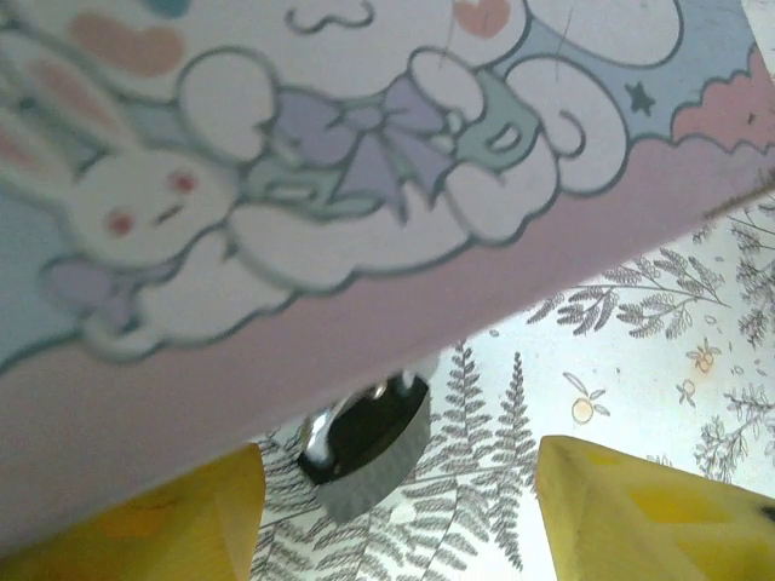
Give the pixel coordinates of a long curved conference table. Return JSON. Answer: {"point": null}
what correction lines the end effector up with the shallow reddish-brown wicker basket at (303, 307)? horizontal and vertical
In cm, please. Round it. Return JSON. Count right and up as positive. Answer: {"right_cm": null, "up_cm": null}
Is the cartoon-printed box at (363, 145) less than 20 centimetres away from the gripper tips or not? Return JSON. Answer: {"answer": true}
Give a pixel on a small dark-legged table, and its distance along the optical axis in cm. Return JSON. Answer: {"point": null, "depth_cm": null}
